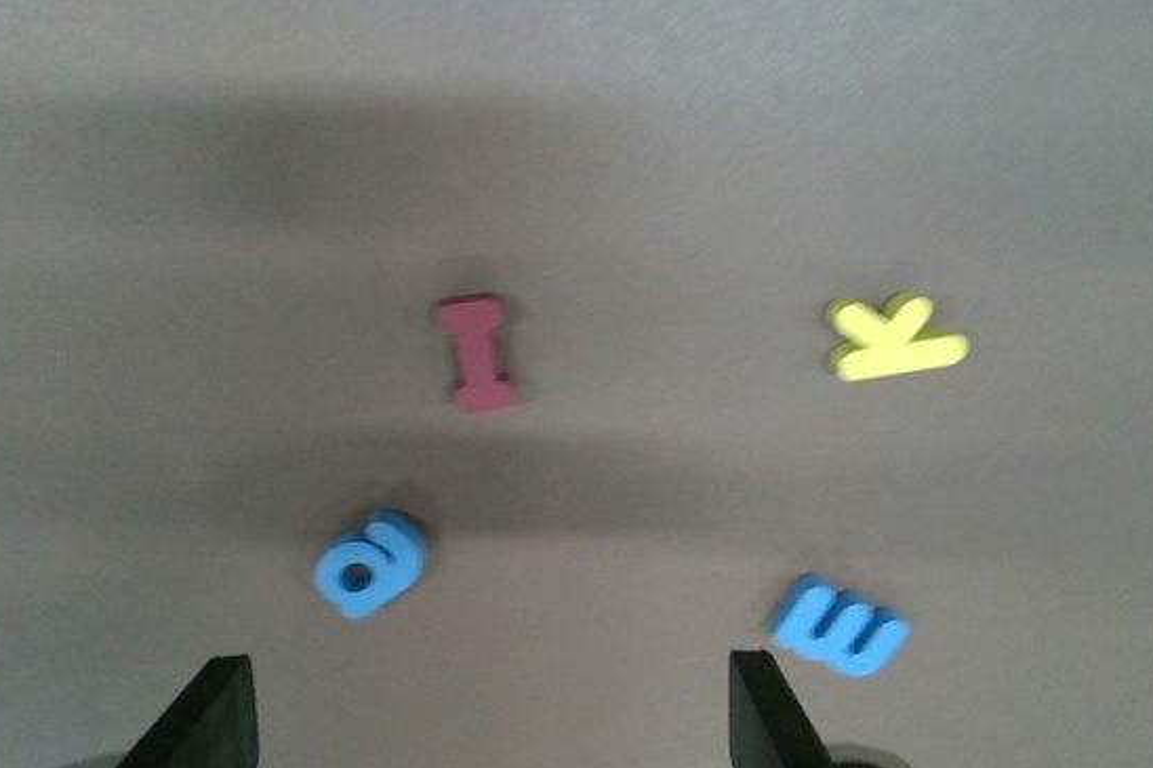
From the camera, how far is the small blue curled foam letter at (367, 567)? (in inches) 9.7 in
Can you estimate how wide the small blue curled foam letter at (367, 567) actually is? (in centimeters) 2.3 cm
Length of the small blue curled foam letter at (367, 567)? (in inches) 1.4 in
